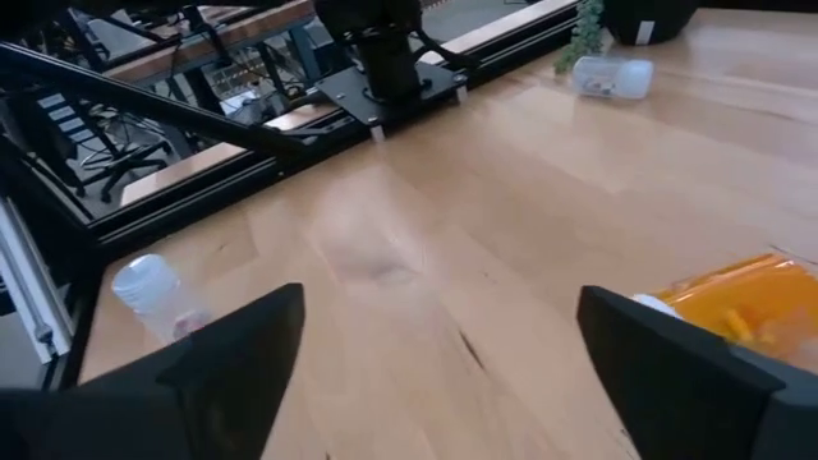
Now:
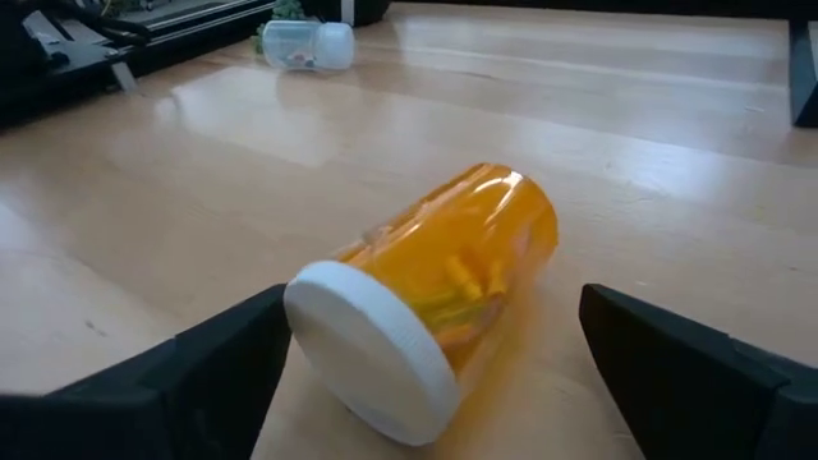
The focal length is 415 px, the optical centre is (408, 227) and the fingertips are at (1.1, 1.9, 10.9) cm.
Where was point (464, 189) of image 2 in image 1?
[749, 271]
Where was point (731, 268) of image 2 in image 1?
out of view
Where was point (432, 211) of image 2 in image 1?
[721, 281]
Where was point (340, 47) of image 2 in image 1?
[640, 81]
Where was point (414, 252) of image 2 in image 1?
[703, 303]
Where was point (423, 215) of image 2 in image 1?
[714, 282]
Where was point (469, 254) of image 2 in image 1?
[746, 311]
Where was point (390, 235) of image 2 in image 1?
[688, 290]
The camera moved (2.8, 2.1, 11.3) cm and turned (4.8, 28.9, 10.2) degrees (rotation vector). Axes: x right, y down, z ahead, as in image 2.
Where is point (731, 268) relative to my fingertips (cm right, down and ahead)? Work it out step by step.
Same point in image 1: out of view, so can't triangulate
Depth by eye ≈ 12.9 cm
Right of the camera ≈ 10.2 cm
Down from the camera ≈ 1.3 cm
Offset = (right, down, depth) − fingertips = (10.2, 1.3, 12.9) − (1.1, 1.9, 10.9) = (9.1, -0.6, 2.0) cm
Between the fingers? no
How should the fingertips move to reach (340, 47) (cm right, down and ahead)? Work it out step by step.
Same point in image 1: (640, 81)
Lens distortion: small
With the camera's turn undone = (640, 81) rotated by (-4.8, -28.9, -10.2) degrees = (387, 118)
Parallax in y = 118 − 47 = 71 px
Pixels from centre = 118 − 227 = -109 px
Depth = (focal length × move down − pixels from centre × move ahead) / parallax = (415 × 2.1 − (-109) × 11.3) / 71 = (871.5 − (-1231.7)) / 71 = 2103.2 / 71 = 29.6 cm
Right of the camera = (x − centre x) × depth / focal length = (340 − 408) × 29.6 / 415 = -4.9 cm
Down from the camera = (y − centre y) × depth / focal length = (47 − 227) × 29.6 / 415 = -12.8 cm
Offset = (right, down, depth) − fingertips = (-4.9, -12.8, 29.6) − (1.1, 1.9, 10.9) = (-6.0, -14.7, 18.7) cm
Between the fingers? no
